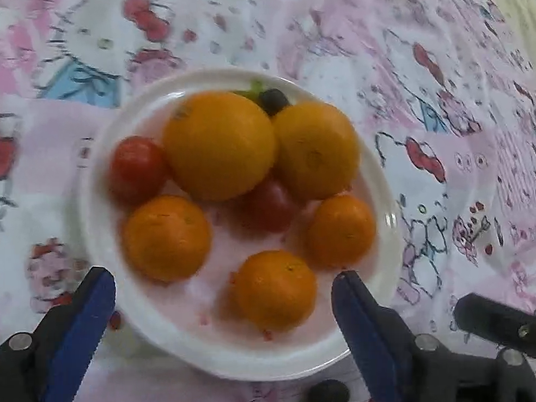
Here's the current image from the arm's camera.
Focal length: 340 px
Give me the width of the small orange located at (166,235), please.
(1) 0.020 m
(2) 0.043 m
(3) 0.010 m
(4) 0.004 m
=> 2
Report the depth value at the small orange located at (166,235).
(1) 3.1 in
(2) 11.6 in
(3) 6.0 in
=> 3
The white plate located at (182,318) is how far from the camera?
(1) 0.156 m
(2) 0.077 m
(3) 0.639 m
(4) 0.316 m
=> 1
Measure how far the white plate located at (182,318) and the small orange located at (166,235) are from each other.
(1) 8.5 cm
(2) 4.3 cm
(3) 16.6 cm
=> 2
